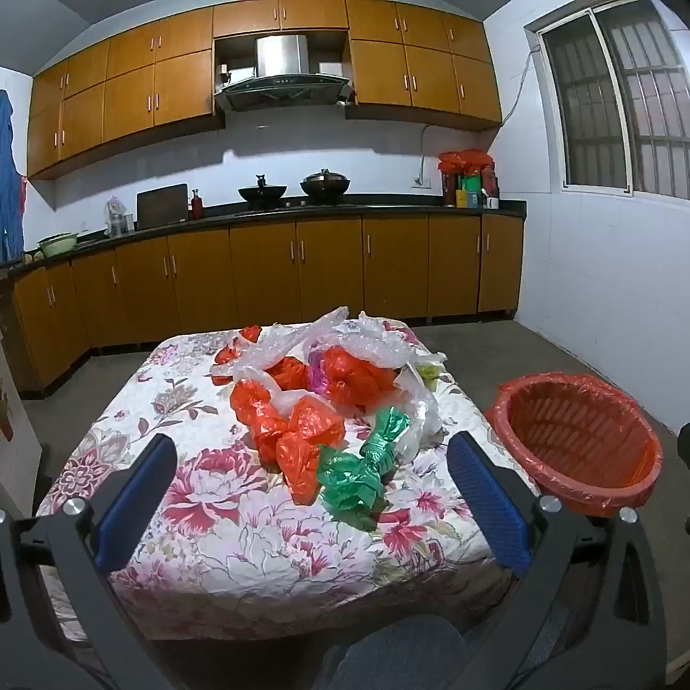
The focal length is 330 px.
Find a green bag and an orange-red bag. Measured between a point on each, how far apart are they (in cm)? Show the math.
Green bag: pixel (361, 473), depth ≈ 27.8 cm
Orange-red bag: pixel (295, 441), depth ≈ 31.6 cm
Gap across the image ≈ 6.5 cm
Depth gap = 31.6 − 27.8 = 3.8 cm
Distance = √(gap across the image² + depth gap²) = √(6.5² + 3.8²) = 7.5 cm
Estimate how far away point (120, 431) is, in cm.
39.0
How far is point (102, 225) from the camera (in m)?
2.089
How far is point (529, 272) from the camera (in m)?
1.828
